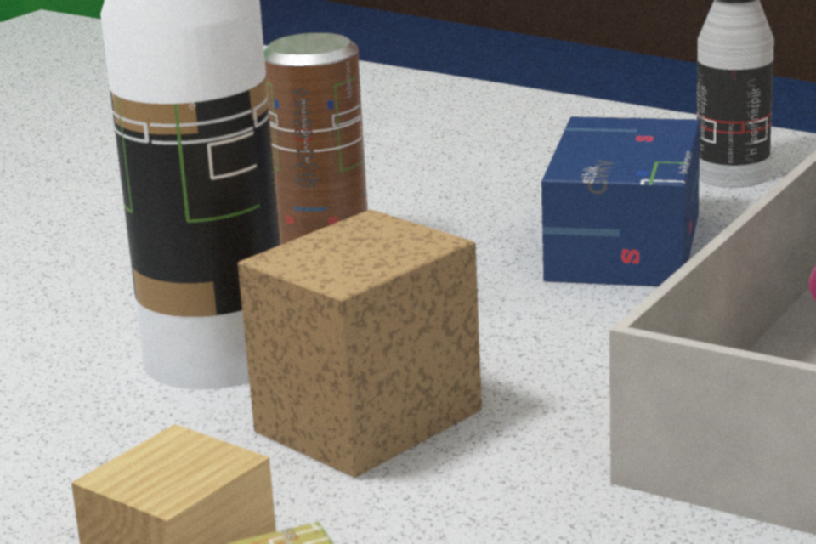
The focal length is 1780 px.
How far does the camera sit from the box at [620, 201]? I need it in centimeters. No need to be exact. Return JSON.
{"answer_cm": 96}
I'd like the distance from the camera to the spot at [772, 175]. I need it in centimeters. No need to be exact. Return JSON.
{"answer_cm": 113}
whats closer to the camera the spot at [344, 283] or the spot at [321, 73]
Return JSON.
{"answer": "spot at [344, 283]"}
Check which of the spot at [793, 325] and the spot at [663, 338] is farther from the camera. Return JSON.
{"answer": "spot at [793, 325]"}
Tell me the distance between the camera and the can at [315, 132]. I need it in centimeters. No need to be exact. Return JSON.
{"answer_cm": 97}
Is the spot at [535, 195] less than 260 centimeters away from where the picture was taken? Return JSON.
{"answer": true}
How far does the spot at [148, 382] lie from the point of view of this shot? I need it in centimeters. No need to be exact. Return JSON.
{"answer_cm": 90}
